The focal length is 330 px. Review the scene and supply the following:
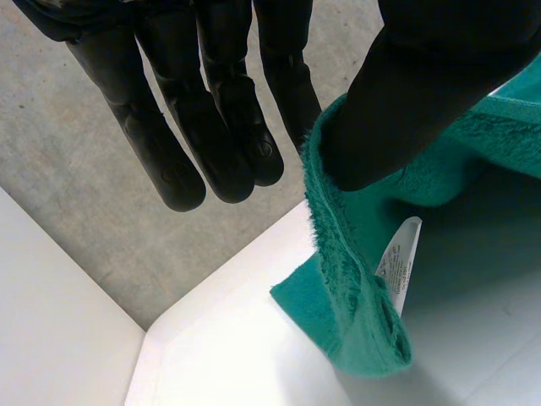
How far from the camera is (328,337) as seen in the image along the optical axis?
315 millimetres

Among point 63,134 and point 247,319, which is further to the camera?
point 63,134

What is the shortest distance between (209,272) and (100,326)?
0.23 metres

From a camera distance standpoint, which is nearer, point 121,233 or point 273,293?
point 273,293

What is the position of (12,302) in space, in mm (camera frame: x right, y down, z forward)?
(-350, 131, 445)

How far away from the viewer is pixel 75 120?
2.024ft

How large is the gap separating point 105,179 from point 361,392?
1.934 ft

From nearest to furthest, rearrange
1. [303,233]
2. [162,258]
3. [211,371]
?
[211,371] → [303,233] → [162,258]

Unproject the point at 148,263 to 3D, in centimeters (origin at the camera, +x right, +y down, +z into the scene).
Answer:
(-25.4, 11.9, 68.3)

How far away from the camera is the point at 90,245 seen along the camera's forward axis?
0.66 metres

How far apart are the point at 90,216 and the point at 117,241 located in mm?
72

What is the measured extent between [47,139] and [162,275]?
339mm

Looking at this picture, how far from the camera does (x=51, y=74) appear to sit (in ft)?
1.96

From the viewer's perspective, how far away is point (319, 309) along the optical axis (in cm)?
35.6

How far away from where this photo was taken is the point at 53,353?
440mm

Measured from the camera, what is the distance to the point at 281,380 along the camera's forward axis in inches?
12.07

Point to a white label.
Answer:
(401,262)

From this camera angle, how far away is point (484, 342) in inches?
8.34
